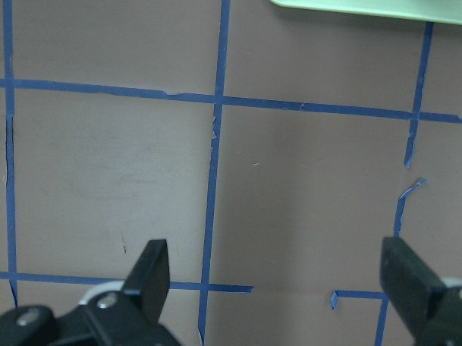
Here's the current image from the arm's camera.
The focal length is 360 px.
1. In the wrist camera image, what side-to-side and up-down translation aligns the tool tip with the green tray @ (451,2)?
Options: 218 mm to the right; 169 mm up | 218 mm to the left; 169 mm up | 218 mm to the left; 169 mm down | 218 mm to the right; 169 mm down
218 mm to the right; 169 mm up
2. How far ahead, along the approach direction, is the green tray from the gripper fingers?
Options: 296 mm | 50 mm | 164 mm | 91 mm
296 mm
